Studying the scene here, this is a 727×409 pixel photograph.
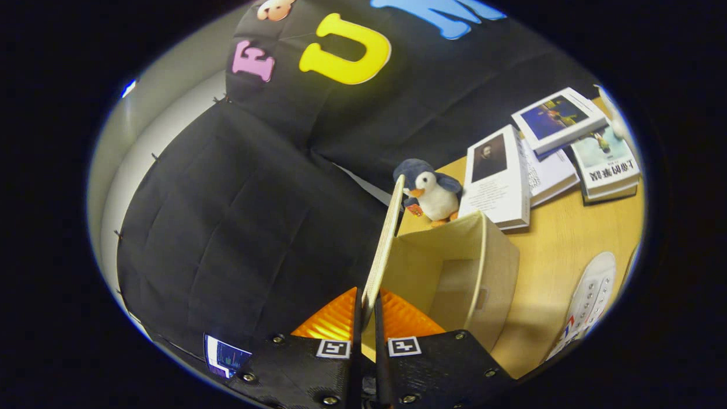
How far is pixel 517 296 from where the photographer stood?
0.680 feet

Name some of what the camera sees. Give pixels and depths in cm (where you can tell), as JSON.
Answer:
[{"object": "white shoe", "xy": [587, 298]}, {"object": "beige fabric storage box", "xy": [498, 269], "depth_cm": 19.2}, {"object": "wooden table", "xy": [559, 240]}, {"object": "plush penguin", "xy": [432, 190], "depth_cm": 43.3}]

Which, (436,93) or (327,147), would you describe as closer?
(436,93)

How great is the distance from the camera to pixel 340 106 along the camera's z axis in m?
0.69

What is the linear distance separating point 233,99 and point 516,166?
1425 mm

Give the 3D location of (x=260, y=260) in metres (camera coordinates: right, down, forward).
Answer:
(-0.520, 0.314, 0.824)

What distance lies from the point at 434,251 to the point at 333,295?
0.76m

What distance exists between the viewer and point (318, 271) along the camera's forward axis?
3.018 feet

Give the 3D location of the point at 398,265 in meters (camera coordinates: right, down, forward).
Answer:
(0.067, 0.133, 0.345)

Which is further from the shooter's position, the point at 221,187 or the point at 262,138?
the point at 262,138

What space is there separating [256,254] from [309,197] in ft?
1.45

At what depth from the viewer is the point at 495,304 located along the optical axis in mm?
174

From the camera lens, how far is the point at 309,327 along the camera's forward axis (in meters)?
0.08

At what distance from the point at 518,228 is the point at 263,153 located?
113.8 centimetres

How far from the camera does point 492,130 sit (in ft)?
1.65

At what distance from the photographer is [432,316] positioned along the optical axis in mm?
332

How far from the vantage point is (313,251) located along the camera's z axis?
93.8cm

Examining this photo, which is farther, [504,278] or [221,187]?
[221,187]
